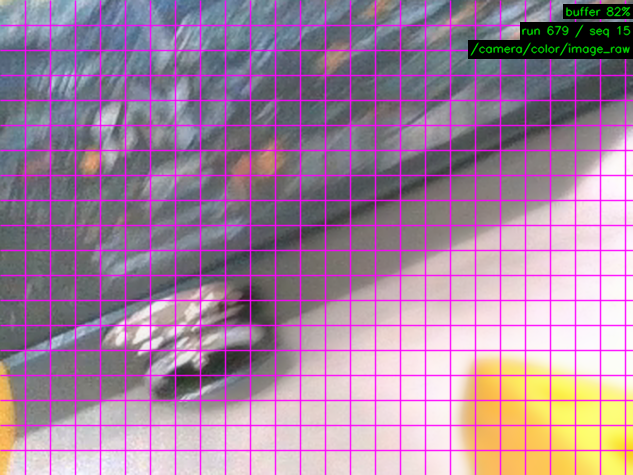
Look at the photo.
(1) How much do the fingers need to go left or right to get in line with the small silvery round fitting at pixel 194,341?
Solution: Left: 0.008 meters.
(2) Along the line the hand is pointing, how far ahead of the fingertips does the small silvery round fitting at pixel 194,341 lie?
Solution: 0.033 meters.
